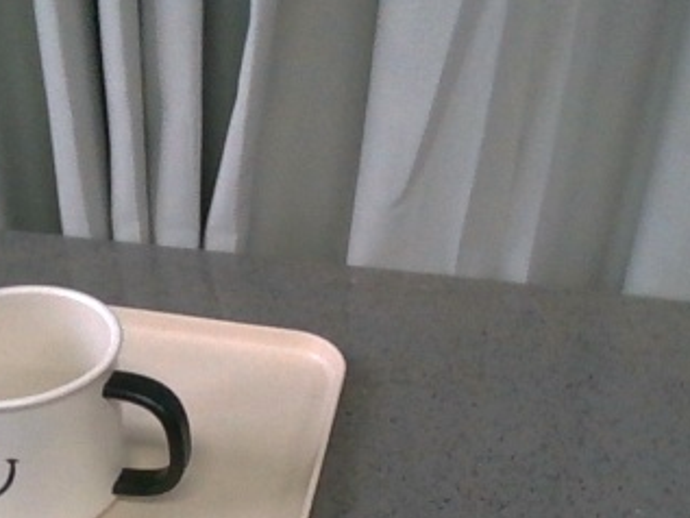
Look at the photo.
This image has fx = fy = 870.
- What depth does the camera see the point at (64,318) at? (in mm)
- Looks like 405 mm.
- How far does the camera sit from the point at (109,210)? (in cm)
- Roughly 67.5 cm.
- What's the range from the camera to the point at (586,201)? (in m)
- Roughly 0.618 m from the viewpoint.
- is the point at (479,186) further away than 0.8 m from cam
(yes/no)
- no
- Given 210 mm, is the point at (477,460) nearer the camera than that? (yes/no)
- no
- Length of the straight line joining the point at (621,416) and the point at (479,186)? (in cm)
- Roughly 17.5 cm.
